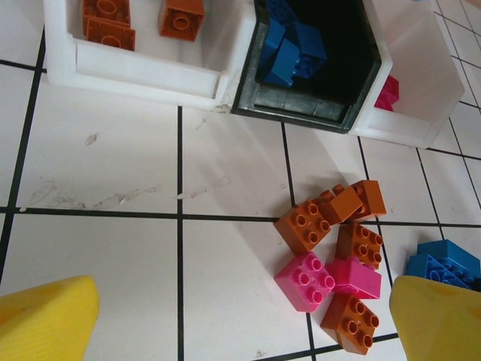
**gripper needs to line up with the blue brick at pixel x=448, y=253 — move left or right?
A. right B. left**
A.

**pick one, left or right: which side of the magenta-pink lego at pixel x=304, y=281 is the blue brick at pixel x=448, y=253 on in the picture?
A. left B. right**
B.

